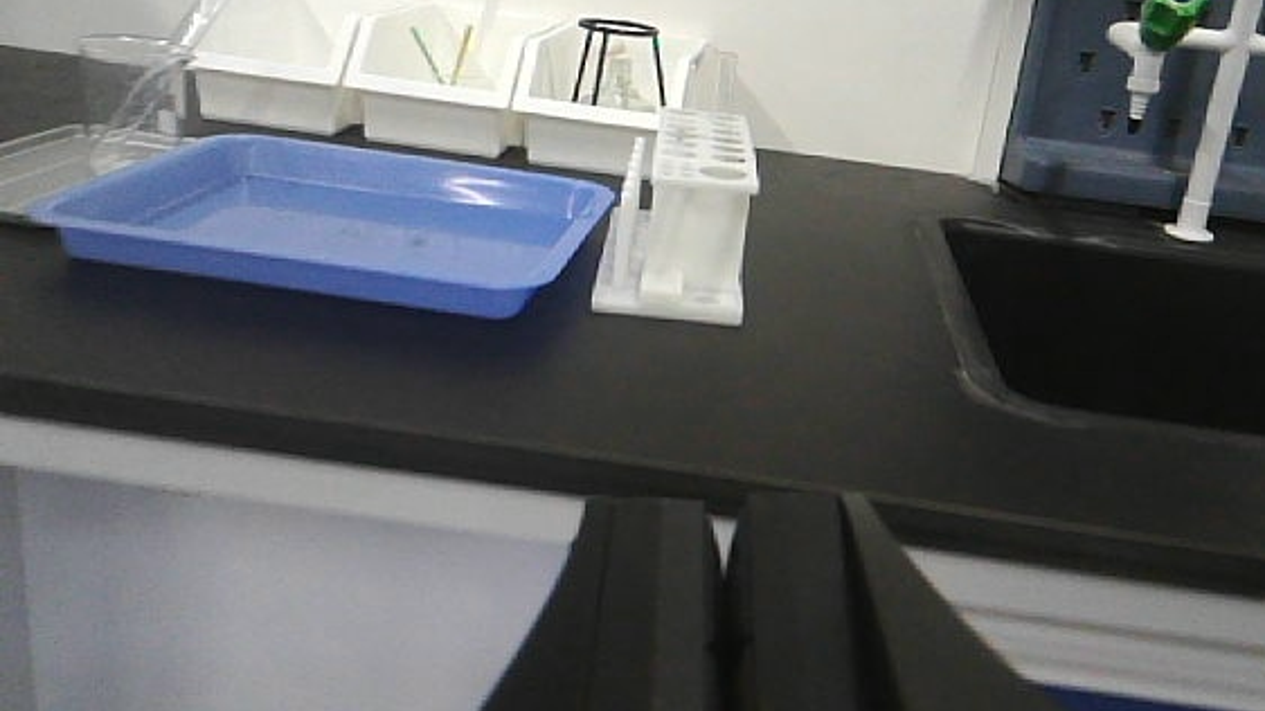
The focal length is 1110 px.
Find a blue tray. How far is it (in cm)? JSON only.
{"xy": [428, 232], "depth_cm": 83.0}
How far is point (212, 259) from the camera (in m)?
0.678
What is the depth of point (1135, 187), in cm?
112.0
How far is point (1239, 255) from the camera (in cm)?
104.5
